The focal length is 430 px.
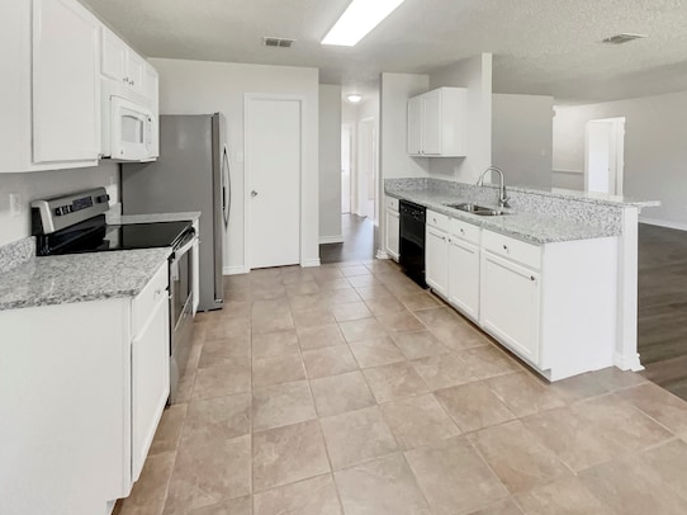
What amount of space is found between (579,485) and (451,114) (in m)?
3.94

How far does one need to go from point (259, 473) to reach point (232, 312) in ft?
6.93

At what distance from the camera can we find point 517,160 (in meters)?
7.56

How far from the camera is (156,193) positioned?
381 cm

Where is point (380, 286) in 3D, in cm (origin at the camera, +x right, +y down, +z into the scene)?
(41, 31, 459)

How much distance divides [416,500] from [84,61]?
2492mm

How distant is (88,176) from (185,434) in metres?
2.01

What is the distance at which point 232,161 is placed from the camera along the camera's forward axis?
497cm

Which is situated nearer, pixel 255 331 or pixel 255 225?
pixel 255 331

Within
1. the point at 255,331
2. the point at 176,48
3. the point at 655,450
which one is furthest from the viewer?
the point at 176,48

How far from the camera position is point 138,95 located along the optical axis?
9.82 ft

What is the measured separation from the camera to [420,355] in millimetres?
3017

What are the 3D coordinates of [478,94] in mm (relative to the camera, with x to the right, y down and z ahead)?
(1466, -1767, 4554)

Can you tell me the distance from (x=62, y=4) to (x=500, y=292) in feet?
9.56

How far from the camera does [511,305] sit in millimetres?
2876

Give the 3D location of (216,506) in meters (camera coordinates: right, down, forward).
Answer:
(-0.51, 1.01, 1.75)

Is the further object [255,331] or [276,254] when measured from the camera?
[276,254]

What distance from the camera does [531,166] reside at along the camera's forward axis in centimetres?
764

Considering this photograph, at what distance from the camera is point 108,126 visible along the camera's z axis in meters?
2.39

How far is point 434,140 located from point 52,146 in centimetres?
395

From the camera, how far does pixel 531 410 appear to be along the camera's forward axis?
7.71 feet

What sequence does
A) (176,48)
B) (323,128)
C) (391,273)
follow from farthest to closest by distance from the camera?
1. (323,128)
2. (391,273)
3. (176,48)

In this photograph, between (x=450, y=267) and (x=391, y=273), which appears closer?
(x=450, y=267)
